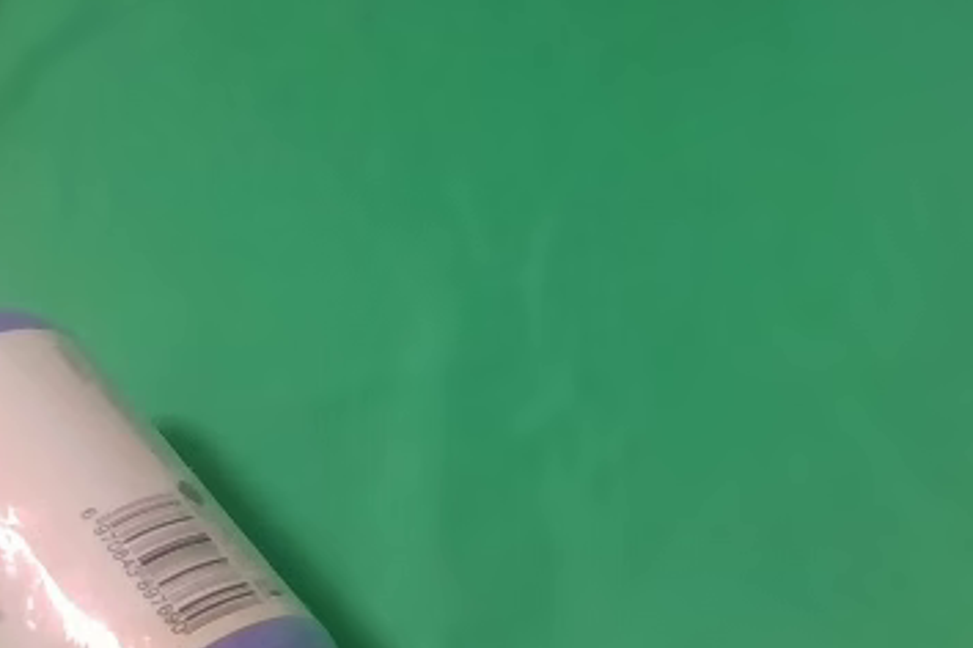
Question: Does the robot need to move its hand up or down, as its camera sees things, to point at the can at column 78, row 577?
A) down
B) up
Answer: A

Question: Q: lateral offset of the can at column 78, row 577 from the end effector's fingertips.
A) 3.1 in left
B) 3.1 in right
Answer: A

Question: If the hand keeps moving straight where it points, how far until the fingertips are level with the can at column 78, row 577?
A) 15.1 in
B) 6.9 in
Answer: B

